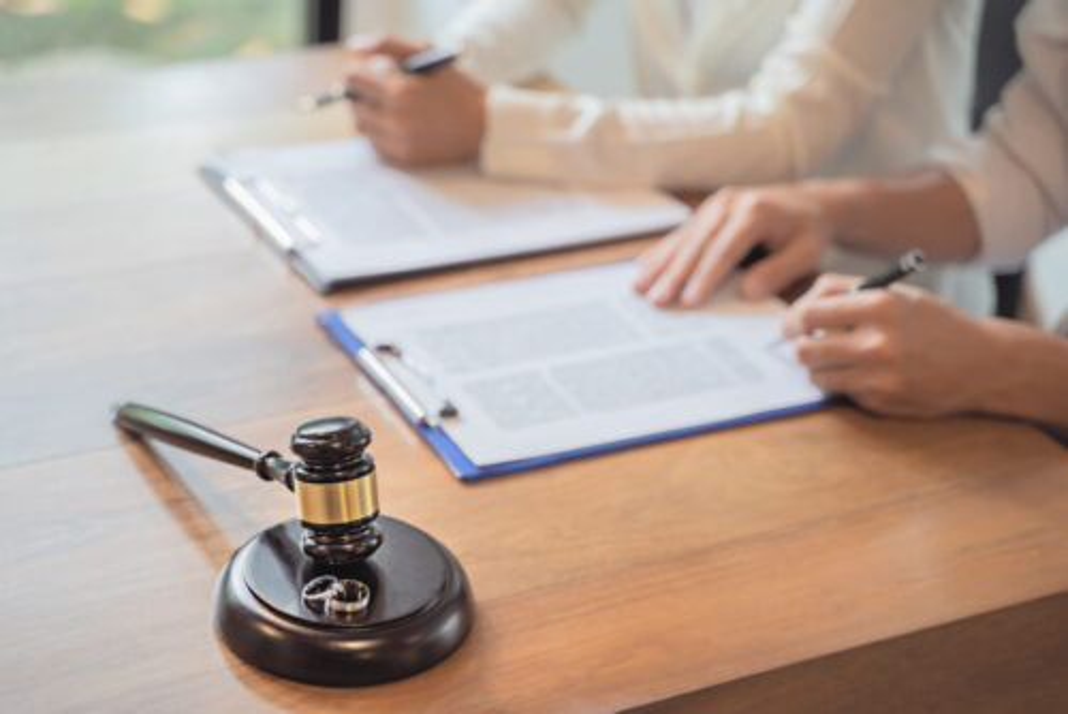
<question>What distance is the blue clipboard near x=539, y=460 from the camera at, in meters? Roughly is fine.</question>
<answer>1.1</answer>
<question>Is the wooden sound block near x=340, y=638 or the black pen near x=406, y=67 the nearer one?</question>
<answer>wooden sound block</answer>
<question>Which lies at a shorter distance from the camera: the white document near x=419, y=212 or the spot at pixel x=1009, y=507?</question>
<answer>spot at pixel x=1009, y=507</answer>
